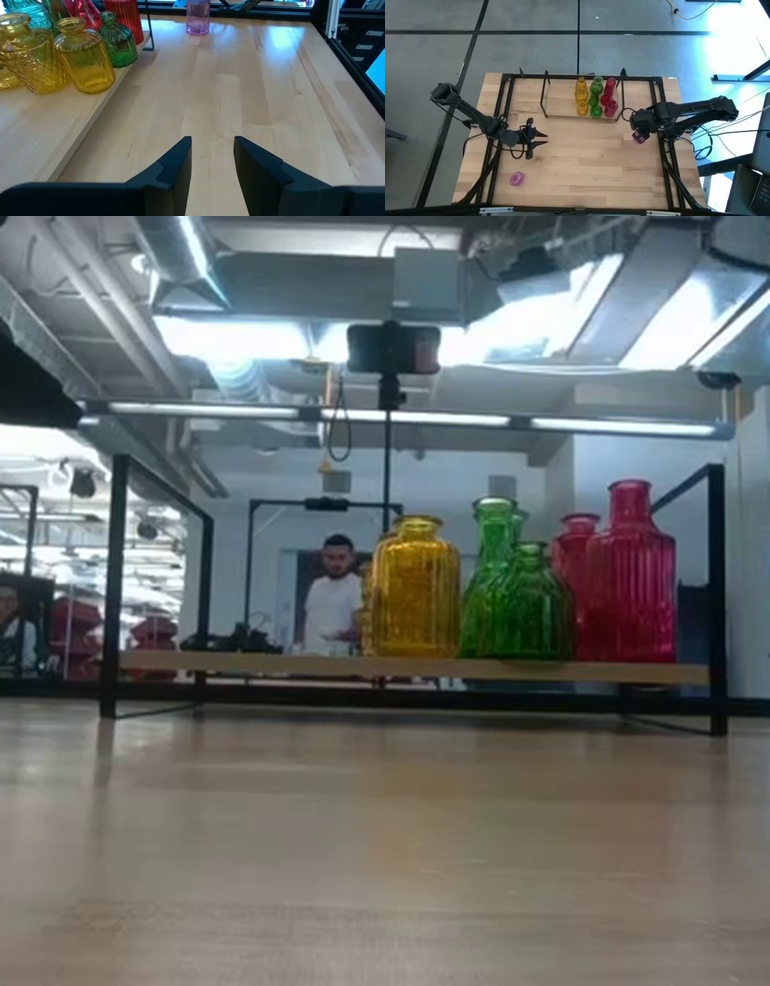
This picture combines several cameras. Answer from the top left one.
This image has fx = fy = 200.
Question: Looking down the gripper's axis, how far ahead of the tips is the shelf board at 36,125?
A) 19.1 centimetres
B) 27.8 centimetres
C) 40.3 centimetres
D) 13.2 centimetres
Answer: D)

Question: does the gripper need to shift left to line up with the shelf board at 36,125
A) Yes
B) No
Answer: A)

